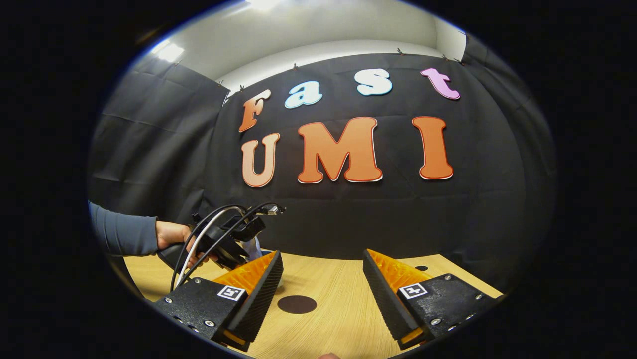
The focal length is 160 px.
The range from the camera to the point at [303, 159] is 678 mm.
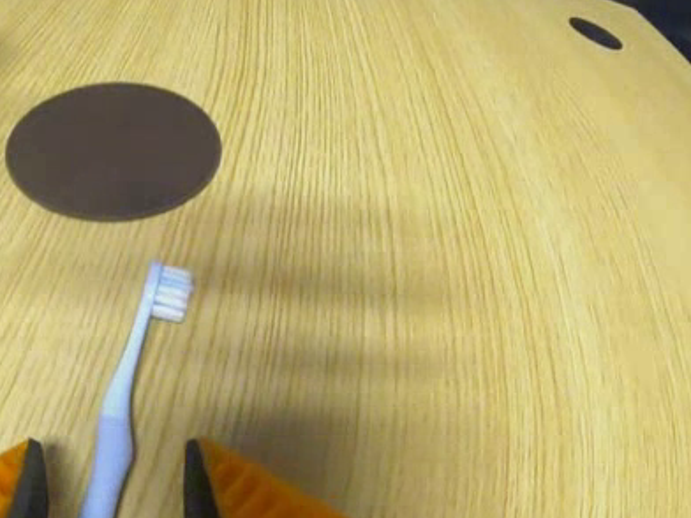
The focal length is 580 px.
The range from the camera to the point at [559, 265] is 233 mm.
